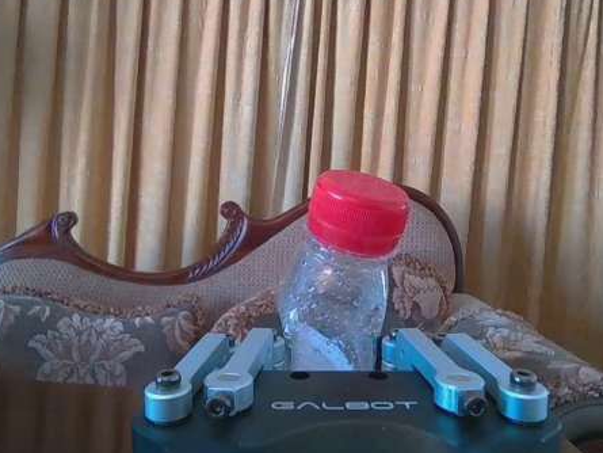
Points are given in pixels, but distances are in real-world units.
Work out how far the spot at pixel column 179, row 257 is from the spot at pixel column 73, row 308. 0.79m
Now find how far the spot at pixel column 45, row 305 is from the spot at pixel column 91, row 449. 1.21m
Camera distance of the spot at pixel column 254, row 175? 2.32m
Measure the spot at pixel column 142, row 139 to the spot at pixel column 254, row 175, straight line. 0.51m
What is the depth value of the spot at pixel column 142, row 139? 2.31m
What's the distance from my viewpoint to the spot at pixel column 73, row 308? 1.60m
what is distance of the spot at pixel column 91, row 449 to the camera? 0.50m
